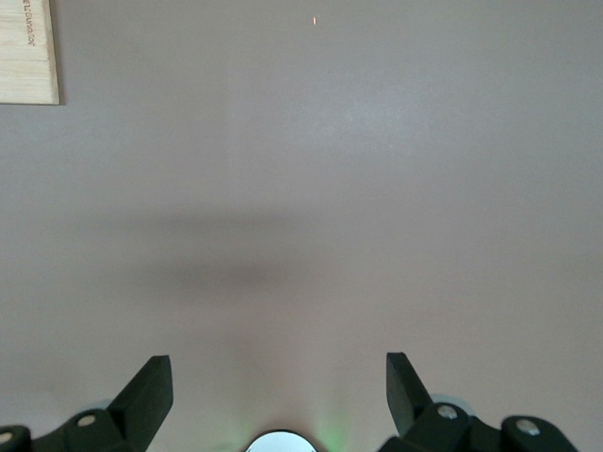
> Measure the surface at column 138, row 146 to the surface at column 497, row 364, straight line. Use cm.
74.7
> How far off is the surface at column 139, row 96 from whoever took this picture? Use cm.
58.9
> what depth is the surface at column 421, row 336 at
Use cm.
66.1
> Tell me the distance from the viewpoint to the surface at column 497, row 364. Use cm.
66.9
> What's the spatial distance between the surface at column 552, row 334 and the surface at column 305, row 139? Use cm.
56.6
